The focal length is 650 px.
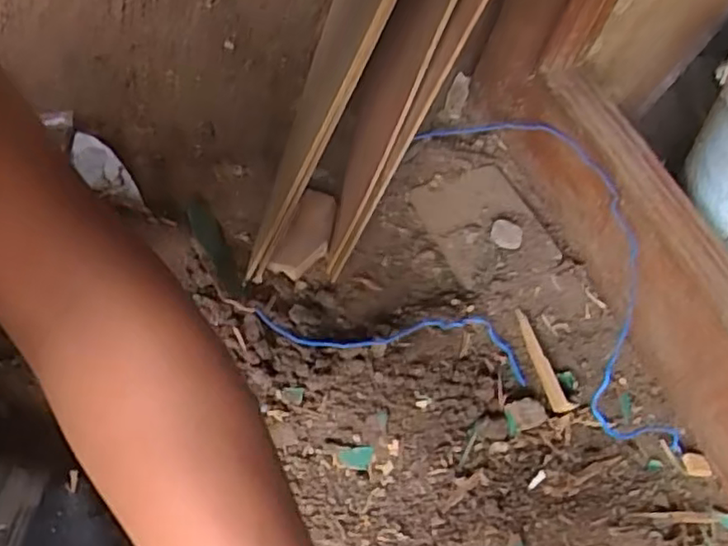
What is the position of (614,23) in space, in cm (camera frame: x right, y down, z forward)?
(21.6, -21.5, 56.3)

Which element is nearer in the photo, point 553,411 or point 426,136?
point 553,411

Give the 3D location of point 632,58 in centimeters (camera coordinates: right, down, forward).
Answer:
(24.9, -19.9, 60.7)

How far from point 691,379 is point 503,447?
0.139 metres

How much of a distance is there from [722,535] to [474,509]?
0.160 metres

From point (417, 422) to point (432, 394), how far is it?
0.022 m

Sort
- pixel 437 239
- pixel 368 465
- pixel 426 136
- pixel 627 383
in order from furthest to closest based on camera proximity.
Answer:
pixel 426 136 > pixel 437 239 > pixel 627 383 > pixel 368 465

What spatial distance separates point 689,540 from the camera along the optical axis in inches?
16.39

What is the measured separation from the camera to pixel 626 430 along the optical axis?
1.521 ft

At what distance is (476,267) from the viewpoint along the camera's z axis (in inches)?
20.30

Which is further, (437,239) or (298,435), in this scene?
(437,239)

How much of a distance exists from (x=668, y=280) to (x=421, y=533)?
0.785 feet

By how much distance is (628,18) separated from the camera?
56.2 centimetres

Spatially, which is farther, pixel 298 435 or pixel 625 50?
pixel 625 50

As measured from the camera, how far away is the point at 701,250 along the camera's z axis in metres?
0.427

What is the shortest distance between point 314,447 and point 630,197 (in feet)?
0.915

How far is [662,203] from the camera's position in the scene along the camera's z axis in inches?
17.26

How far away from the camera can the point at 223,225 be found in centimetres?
57.0

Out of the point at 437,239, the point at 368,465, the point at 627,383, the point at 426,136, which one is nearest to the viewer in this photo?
the point at 368,465

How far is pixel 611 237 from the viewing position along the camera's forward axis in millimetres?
493

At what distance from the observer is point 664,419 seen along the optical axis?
18.37 inches

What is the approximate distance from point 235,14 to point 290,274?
38.2cm

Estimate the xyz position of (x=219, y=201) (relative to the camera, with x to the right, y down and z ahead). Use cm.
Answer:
(-12.8, -6.4, 58.3)
